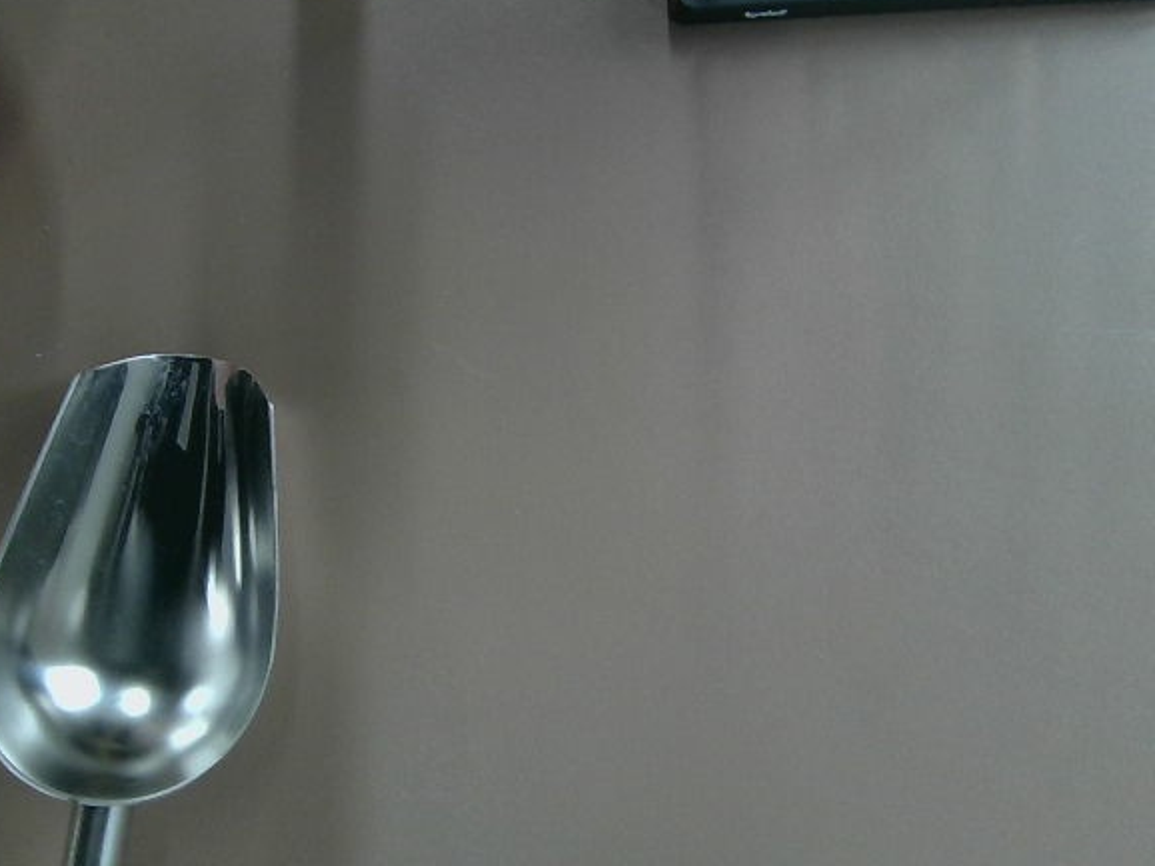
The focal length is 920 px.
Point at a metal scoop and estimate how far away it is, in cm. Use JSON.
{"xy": [126, 587], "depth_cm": 31.2}
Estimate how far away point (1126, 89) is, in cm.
35.0
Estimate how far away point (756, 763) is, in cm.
34.2
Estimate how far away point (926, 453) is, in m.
0.346
